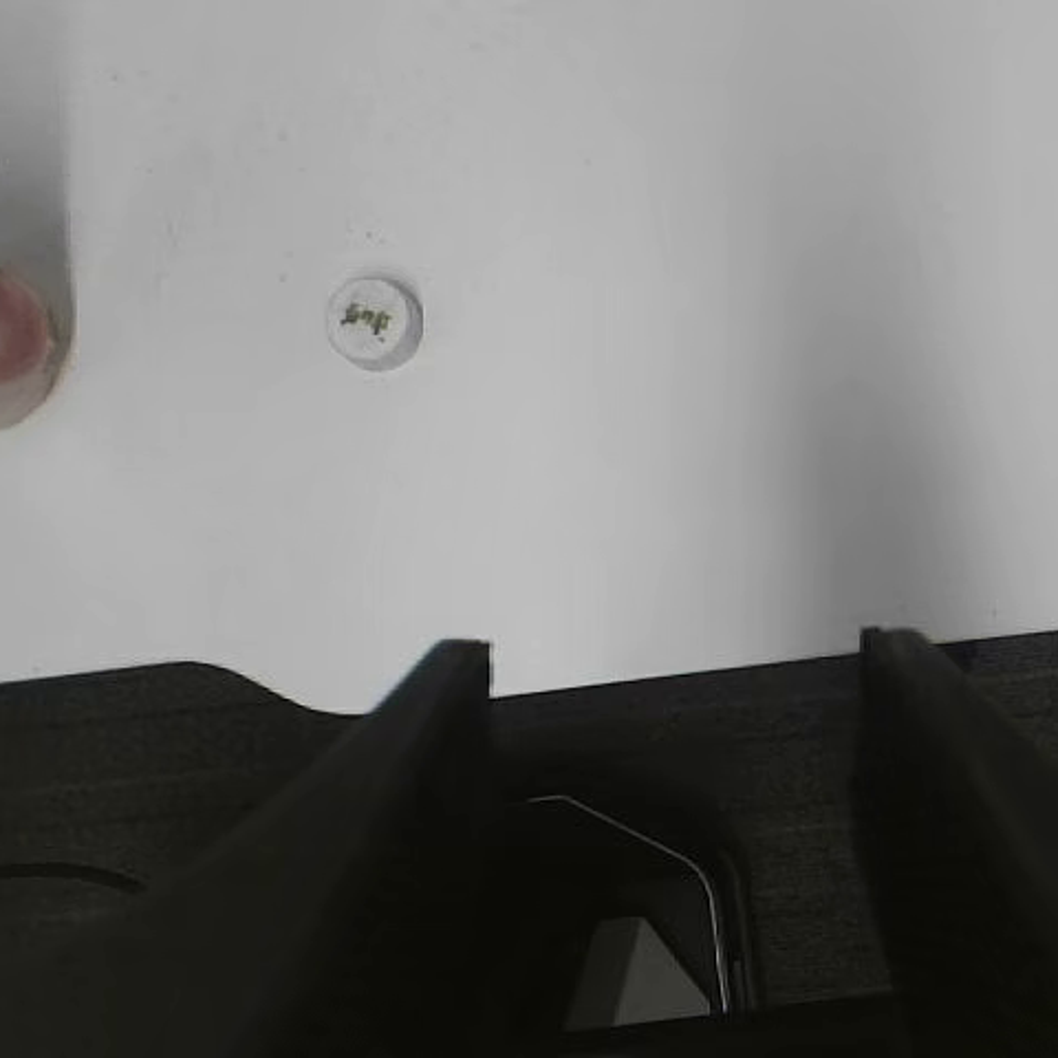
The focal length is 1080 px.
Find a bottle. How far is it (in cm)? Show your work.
Location: (16, 364)
Edge pixels: (17, 281), (17, 422)
Apparent span = 422 − 281 = 141 px
True span ≈ 4.8 cm
Depth = focal length × true span / apparent span = 1080 × 4.8 / 141 = 36.8 cm
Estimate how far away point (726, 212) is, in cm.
36.2
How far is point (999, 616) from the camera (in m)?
0.338
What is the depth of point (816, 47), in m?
0.367
